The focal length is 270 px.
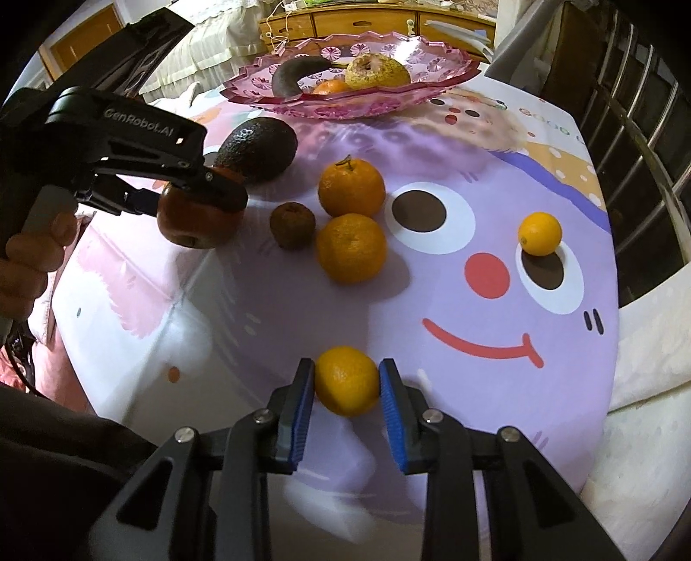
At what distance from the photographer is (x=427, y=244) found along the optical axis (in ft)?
0.551

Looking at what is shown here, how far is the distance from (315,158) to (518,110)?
29.3 cm

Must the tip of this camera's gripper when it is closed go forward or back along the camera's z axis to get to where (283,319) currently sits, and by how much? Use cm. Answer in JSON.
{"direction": "forward", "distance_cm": 3.1}

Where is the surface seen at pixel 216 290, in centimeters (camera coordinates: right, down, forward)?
(-9.5, -0.5, 17.5)

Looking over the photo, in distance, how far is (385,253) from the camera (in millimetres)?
145

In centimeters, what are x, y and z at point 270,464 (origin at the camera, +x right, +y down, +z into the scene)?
(-2.2, 4.9, 6.4)

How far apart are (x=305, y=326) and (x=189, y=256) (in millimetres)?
124

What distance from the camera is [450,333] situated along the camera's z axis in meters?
0.144

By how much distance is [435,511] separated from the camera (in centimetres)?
4.1

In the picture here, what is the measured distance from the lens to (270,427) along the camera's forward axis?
75 mm

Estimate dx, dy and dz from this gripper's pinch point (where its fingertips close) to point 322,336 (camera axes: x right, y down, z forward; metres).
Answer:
(-0.015, -0.014, 0.024)

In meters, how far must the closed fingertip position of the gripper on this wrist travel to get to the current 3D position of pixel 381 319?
0.039

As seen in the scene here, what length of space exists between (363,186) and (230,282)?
112mm

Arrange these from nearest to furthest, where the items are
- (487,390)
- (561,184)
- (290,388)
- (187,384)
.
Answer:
1. (290,388)
2. (487,390)
3. (187,384)
4. (561,184)

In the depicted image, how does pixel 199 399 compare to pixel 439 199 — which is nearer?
pixel 199 399

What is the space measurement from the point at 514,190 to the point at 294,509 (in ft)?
0.933

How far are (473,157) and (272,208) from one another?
184mm

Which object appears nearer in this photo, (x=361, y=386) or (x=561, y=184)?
(x=361, y=386)

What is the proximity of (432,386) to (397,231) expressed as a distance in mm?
103

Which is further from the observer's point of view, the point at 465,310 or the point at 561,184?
the point at 561,184

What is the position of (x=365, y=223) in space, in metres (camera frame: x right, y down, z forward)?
(0.010, -0.041, 0.141)

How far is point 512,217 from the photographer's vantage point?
0.169 m

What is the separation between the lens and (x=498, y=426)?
0.393 ft

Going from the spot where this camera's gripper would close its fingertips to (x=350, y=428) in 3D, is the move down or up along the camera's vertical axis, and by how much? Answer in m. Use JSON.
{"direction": "down", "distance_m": 0.035}

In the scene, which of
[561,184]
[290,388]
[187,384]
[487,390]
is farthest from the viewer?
[561,184]

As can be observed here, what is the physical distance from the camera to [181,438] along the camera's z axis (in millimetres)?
61

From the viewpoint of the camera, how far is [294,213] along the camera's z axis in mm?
160
